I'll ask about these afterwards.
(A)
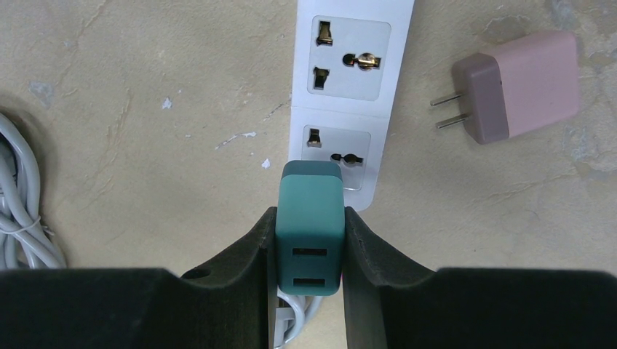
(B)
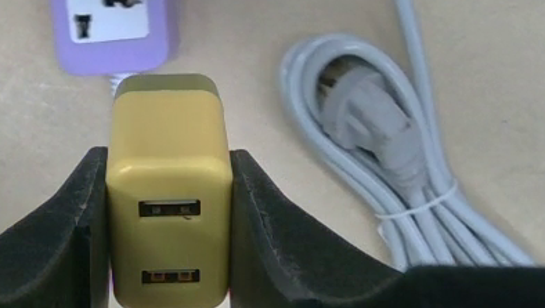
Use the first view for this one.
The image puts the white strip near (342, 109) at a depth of 6 inches.
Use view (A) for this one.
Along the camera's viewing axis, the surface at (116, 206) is 9 inches out.
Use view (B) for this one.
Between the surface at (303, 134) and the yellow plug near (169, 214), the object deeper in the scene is the surface at (303, 134).
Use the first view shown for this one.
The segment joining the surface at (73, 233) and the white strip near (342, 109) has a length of 10 inches.
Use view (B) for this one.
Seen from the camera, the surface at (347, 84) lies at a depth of 10 inches.
